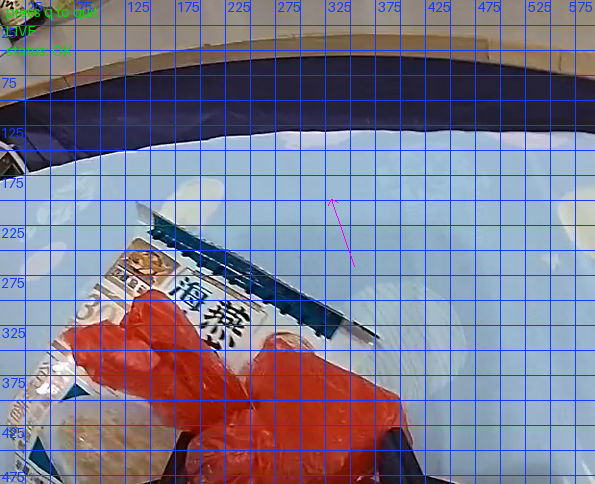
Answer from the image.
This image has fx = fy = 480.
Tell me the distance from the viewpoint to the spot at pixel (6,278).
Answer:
23.6 cm
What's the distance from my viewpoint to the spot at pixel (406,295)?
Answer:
16.7 cm
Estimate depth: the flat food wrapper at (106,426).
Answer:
12.6 cm
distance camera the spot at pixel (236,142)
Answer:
26.2 cm
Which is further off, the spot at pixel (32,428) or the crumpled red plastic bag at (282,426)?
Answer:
The spot at pixel (32,428)
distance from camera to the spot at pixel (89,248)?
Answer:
22.9 cm
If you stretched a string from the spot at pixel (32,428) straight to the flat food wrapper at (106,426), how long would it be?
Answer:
2.9 cm
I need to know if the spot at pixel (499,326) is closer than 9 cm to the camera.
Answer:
No
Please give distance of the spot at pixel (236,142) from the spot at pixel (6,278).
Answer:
15.2 cm
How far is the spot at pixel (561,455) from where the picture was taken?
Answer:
11.4 cm
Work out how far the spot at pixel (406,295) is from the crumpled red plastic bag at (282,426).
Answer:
7.9 cm
